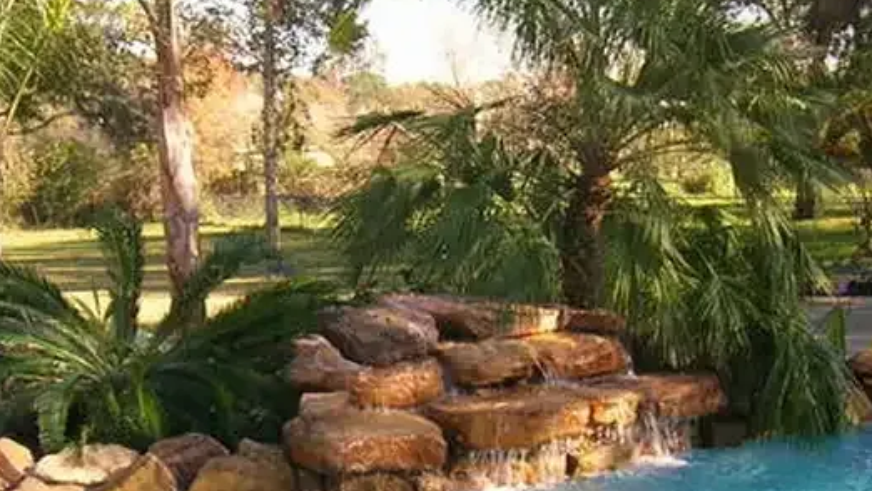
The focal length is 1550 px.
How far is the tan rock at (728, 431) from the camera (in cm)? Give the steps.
Opposite edges: (700, 433), (749, 432)
Real size ≈ 34.3 cm
Size in the image = √((749 - 700)² + (433 - 432)²) = 49 px
Distance from the camera = focal length × real size / size in the image = 1550 × 34.3 / 49 = 1085.0 cm
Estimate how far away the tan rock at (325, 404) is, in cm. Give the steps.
Opposite edges: (298, 406), (353, 403)
Real size ≈ 33.5 cm
Size in the image = √((353 - 298)² + (406 - 403)²) = 55 px
Distance from the camera = focal length × real size / size in the image = 1550 × 33.5 / 55 = 944.1 cm
